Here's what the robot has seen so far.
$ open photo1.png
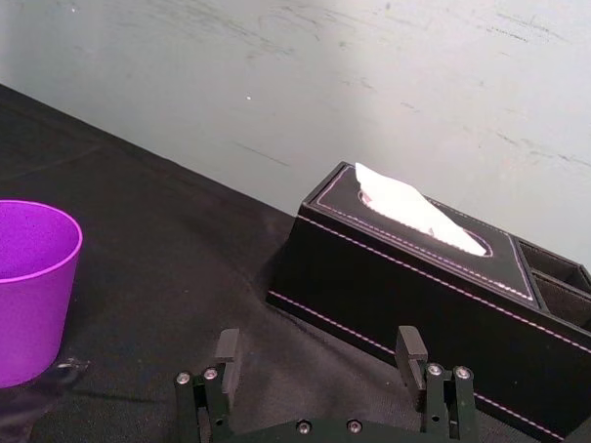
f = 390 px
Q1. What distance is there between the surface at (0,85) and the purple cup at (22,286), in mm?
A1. Around 493 millimetres

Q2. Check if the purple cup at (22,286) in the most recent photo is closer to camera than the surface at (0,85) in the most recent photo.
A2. Yes

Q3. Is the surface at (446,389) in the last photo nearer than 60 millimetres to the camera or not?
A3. No

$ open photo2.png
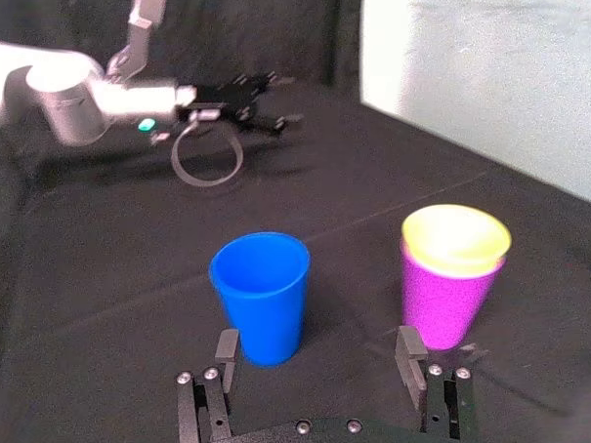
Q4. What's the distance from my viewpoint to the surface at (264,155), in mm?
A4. Around 589 millimetres

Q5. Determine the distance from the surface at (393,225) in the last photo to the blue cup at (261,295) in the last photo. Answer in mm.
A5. Around 235 millimetres

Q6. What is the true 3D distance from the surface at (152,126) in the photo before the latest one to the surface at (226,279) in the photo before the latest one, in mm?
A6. Around 567 millimetres

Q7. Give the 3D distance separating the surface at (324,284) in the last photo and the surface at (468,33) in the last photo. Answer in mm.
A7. Around 754 millimetres

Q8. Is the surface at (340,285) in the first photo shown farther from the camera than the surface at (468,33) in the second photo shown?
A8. No

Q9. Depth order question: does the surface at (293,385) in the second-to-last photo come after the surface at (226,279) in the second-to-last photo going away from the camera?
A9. No

